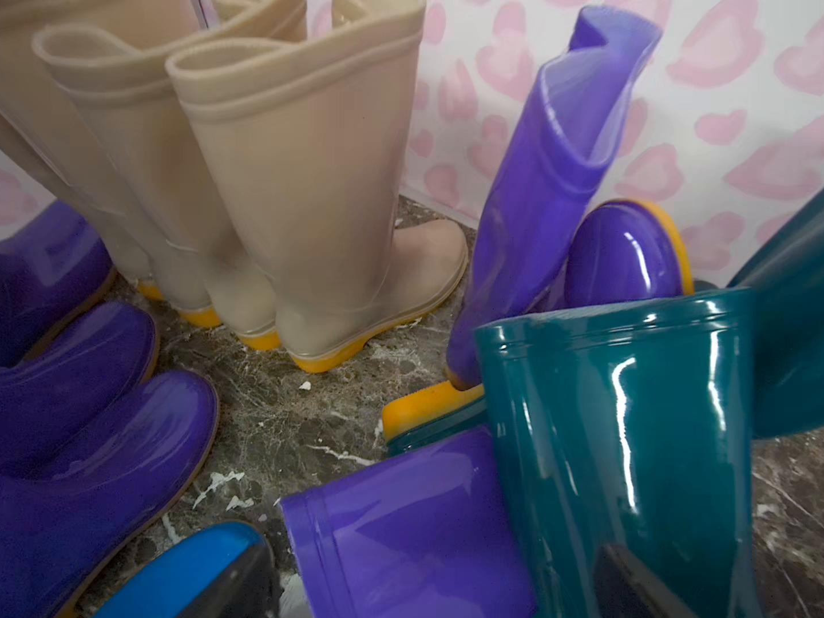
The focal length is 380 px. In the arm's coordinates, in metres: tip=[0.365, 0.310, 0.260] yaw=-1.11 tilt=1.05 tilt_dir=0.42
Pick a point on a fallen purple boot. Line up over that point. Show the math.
Fallen purple boot: pixel (409, 559)
Spot straight below the gripper: (413, 592)
Error right in the image ~ -0.003 m
Error up in the image ~ 0.013 m
Image right, in the arm's axes = (cos(yaw), sin(yaw)) = (cos(-1.11), sin(-1.11)) = (0.445, -0.896)
Image up, in the arm's axes = (-sin(yaw), cos(yaw)) = (0.896, 0.445)
Move = error right * image right + error up * image up = -0.003 * (0.445, -0.896) + 0.013 * (0.896, 0.445) = (0.010, 0.008) m
New position = tip + move = (0.365, 0.310) + (0.010, 0.008) = (0.375, 0.318) m
Distance to move = sqrt(0.010**2 + 0.008**2) = 0.013 m
Lined up already (within 0.02 m)? 0.013 < 0.02, so yes
